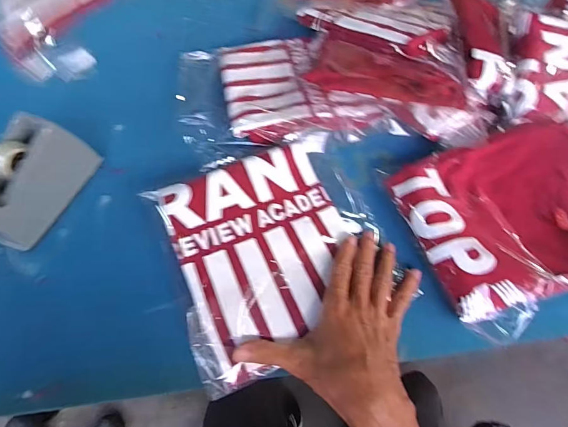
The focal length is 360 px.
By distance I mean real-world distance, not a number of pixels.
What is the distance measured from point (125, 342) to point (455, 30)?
1.923ft

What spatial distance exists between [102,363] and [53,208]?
0.186 metres

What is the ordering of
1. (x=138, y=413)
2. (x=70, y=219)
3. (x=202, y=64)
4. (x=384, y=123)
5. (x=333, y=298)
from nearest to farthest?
(x=333, y=298), (x=70, y=219), (x=384, y=123), (x=202, y=64), (x=138, y=413)

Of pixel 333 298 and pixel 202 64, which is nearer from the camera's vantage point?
pixel 333 298

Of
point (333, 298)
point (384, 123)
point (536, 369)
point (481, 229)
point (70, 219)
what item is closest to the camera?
point (333, 298)

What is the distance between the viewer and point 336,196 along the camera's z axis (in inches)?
18.05

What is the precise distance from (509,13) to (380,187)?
31.0cm

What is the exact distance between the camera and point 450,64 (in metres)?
0.445

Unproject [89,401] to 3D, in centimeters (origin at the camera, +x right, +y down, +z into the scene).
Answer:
(-19.4, 18.7, 36.7)

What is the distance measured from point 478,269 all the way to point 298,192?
21.8 cm

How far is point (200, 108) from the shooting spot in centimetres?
51.1

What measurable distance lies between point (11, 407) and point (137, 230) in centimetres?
20.1

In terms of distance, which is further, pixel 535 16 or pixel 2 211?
pixel 535 16

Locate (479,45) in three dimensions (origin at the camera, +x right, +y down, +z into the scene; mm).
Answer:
(265, -227, 473)

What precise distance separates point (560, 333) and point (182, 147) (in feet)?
4.898

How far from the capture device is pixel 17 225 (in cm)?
39.3

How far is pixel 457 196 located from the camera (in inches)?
16.93

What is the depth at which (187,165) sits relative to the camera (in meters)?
0.465

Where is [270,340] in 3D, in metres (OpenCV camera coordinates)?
(-0.013, 0.127, 0.359)

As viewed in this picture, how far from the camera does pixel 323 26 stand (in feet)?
1.860

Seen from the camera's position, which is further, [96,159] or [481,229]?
[96,159]

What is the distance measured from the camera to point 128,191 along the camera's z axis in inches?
17.91

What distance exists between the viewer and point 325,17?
56.3 cm
